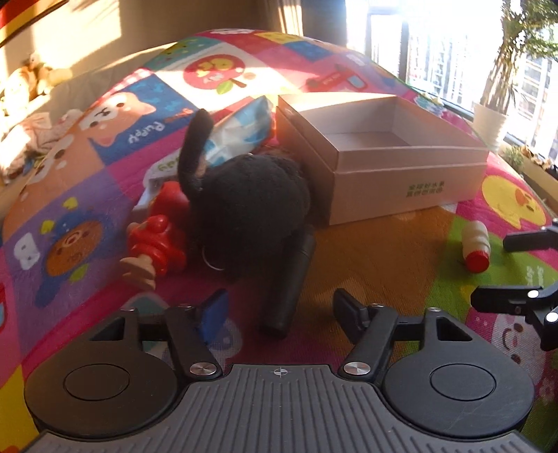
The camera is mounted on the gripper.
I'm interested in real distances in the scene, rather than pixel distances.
Measured point to point, the point at column 427, row 114 and the point at column 309, row 231 are 0.259 m apart.
Along the camera's viewing axis, the point at column 254, row 144 is 0.245 m out.
Seen from the camera, the point at column 427, row 114 lies at a depth of 0.287 m.
